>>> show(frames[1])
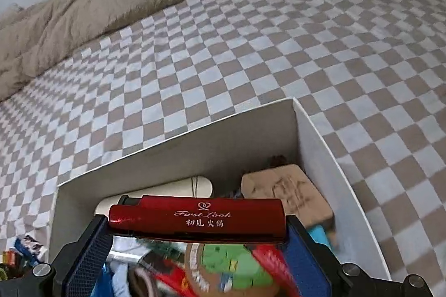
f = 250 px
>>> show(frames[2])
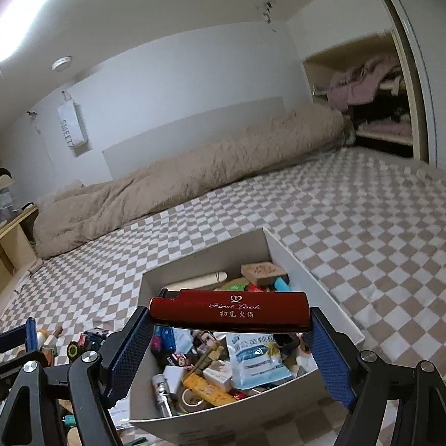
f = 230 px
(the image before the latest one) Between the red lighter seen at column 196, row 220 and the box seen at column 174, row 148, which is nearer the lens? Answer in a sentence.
Of the box seen at column 174, row 148 and the red lighter seen at column 196, row 220, the one in front from the camera's view is the red lighter.
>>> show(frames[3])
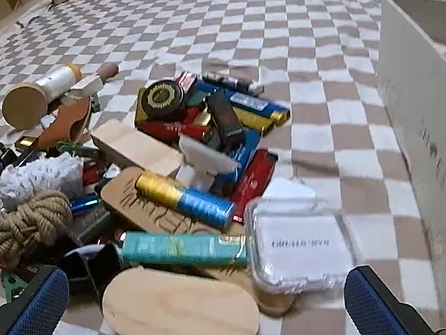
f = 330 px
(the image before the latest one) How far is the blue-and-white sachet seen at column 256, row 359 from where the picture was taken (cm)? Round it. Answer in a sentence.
From where the picture was taken, the blue-and-white sachet seen at column 256, row 359 is about 25 centimetres away.
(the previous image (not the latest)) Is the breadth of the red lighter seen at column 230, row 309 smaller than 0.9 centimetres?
no
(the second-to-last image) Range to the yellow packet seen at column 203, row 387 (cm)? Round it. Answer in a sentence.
From the lens, the yellow packet seen at column 203, row 387 is about 24 centimetres away.
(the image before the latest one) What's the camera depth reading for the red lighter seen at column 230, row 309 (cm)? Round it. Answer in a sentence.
Looking through the camera, the red lighter seen at column 230, row 309 is about 11 centimetres away.
